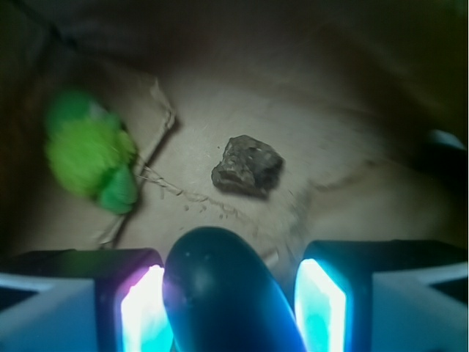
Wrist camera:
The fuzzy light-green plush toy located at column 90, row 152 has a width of 5 centimeters.
